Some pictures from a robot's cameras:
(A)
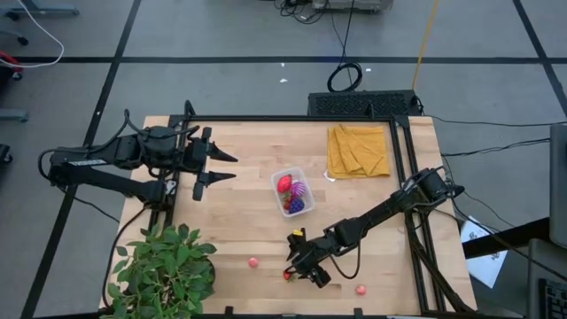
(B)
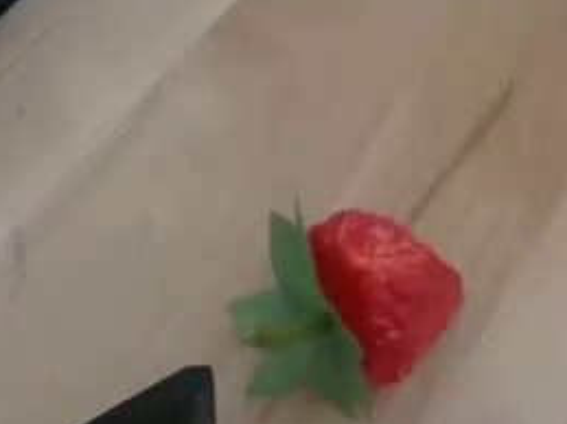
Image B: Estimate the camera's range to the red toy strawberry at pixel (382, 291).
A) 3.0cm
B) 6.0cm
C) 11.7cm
C
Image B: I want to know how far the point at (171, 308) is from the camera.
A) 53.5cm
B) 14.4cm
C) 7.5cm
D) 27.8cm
B
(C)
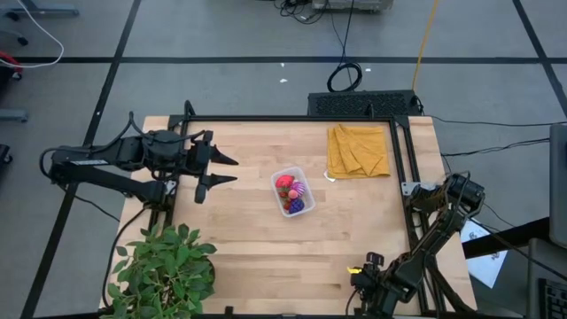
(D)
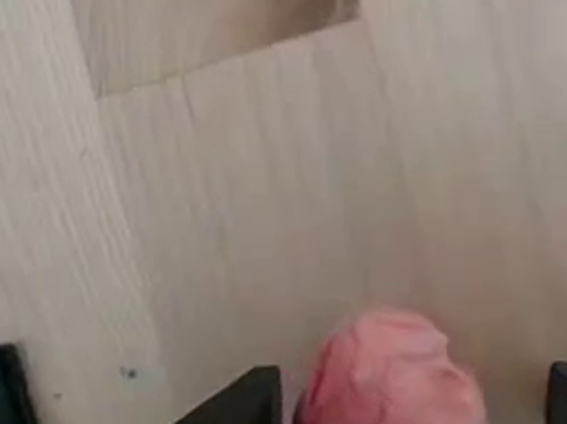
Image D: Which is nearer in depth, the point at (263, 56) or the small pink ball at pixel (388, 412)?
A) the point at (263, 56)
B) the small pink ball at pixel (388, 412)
B
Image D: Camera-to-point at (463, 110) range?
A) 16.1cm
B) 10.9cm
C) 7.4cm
B
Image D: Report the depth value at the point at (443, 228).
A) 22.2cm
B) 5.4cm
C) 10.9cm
C
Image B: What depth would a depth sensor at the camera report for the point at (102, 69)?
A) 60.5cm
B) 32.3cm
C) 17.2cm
C
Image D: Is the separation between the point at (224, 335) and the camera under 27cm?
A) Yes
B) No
A
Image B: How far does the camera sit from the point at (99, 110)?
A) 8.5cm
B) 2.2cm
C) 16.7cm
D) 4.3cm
C
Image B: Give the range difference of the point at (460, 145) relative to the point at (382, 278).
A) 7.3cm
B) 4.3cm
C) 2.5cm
B
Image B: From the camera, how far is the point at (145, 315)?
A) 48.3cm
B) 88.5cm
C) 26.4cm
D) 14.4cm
D
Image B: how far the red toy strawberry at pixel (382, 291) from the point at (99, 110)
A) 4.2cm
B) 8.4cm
B
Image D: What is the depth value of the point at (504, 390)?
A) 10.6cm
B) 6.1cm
A
